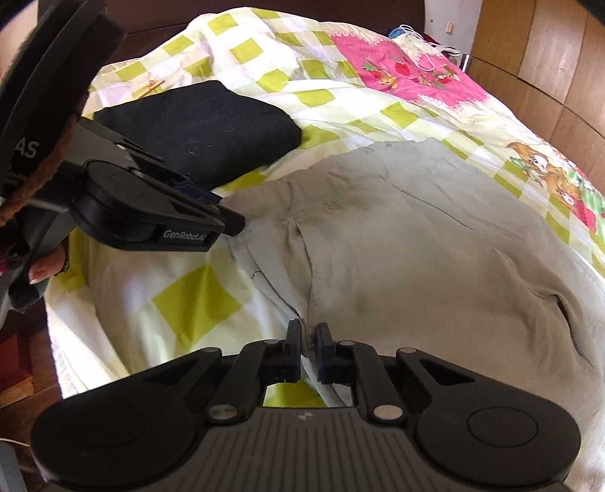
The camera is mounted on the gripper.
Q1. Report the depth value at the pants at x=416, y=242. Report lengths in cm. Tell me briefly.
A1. Estimated at 19.1 centimetres.

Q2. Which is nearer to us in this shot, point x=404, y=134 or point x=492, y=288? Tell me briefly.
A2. Looks like point x=492, y=288.

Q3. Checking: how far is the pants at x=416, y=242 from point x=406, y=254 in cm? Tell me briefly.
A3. 1.6 centimetres or so.

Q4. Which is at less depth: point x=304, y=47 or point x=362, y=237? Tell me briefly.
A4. Point x=362, y=237.

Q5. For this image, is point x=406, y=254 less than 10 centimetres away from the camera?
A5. No.

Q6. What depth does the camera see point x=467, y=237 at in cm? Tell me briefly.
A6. Maybe 20.5 centimetres.

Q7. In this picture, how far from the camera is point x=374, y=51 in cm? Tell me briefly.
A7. It's about 60.7 centimetres away.

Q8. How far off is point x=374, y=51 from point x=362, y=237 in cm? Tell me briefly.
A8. About 72.2 centimetres.

